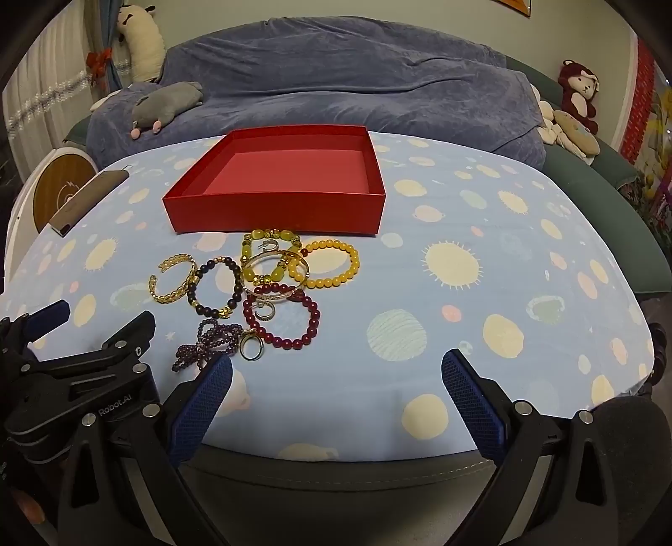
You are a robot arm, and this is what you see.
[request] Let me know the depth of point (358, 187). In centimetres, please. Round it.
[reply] The camera is 33cm from point (358, 187).
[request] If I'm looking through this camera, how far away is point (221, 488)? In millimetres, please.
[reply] Roughly 113mm from the viewpoint.
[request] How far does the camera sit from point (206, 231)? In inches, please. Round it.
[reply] 11in.
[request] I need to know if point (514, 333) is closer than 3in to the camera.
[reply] no
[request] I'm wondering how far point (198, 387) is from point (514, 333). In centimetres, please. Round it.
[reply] That's roughly 25cm.
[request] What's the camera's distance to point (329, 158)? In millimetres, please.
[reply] I'd estimate 393mm.
